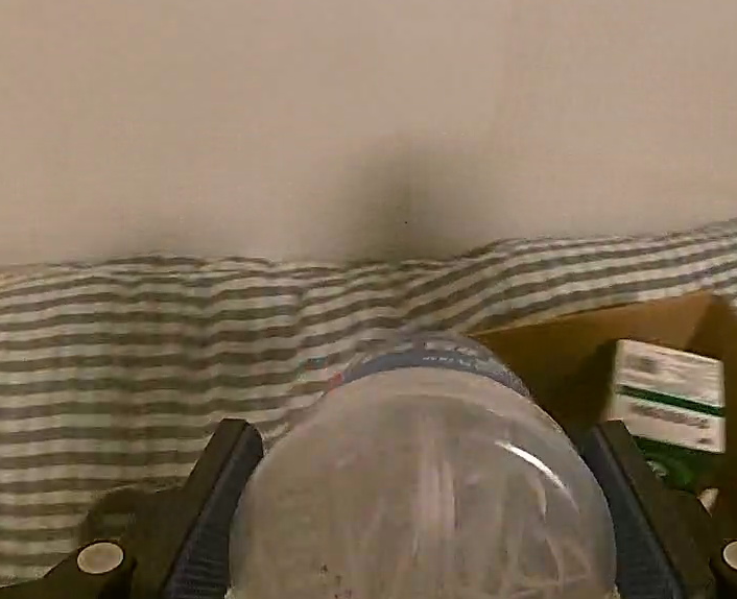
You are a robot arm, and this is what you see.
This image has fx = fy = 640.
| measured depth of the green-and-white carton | 366 mm. |
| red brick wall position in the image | Not visible. |
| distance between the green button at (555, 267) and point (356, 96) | Not visible. |
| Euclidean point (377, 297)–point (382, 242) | 75 mm. |
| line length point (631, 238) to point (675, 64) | 170 mm. |
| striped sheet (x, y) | (80, 379) |
